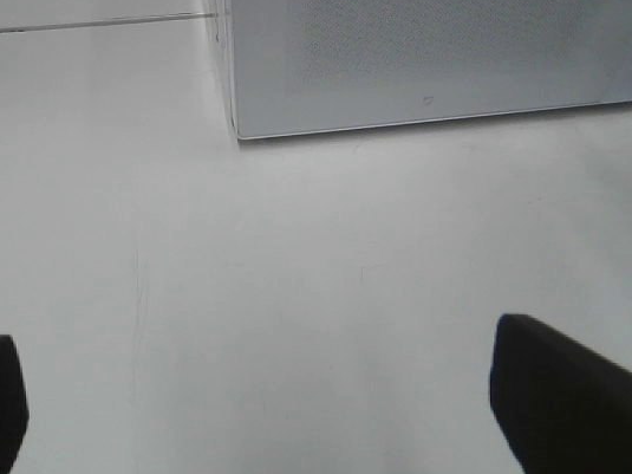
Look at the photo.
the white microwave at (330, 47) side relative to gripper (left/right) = right
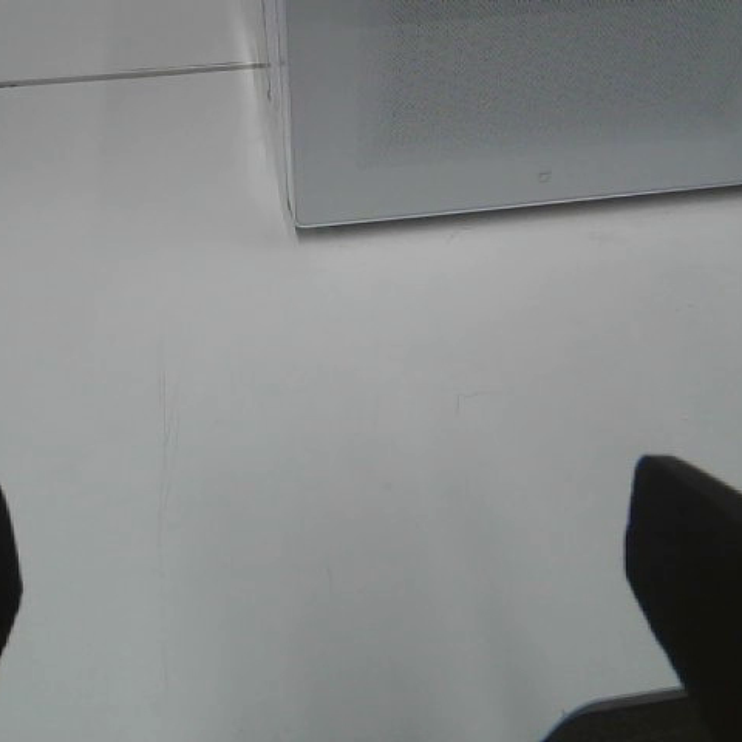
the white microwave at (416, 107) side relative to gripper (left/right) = right
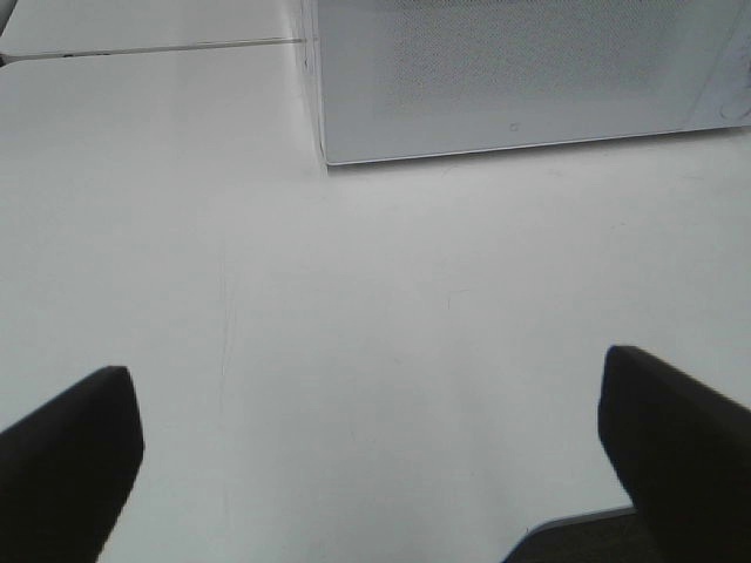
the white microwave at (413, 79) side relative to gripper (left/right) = right
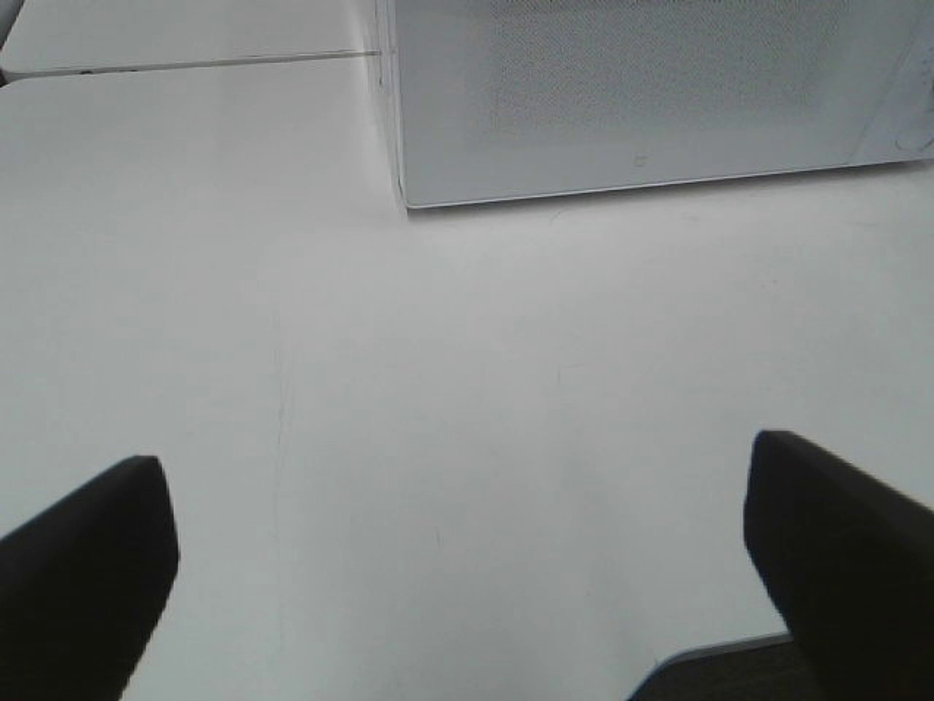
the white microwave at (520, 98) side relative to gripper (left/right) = right
